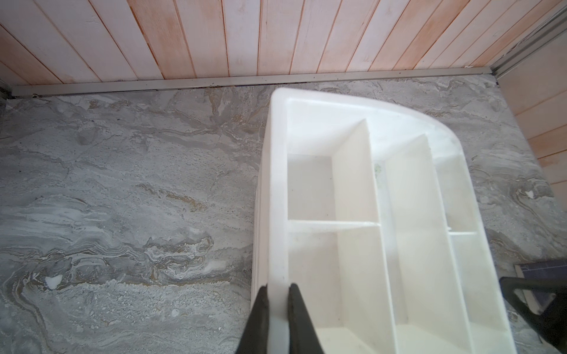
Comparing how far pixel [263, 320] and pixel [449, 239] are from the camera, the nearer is pixel [263, 320].
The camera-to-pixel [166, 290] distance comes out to 0.302 m.
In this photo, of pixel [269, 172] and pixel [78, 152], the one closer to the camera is pixel [269, 172].
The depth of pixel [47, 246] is 0.297 m.
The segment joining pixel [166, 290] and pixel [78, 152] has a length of 0.267 m.
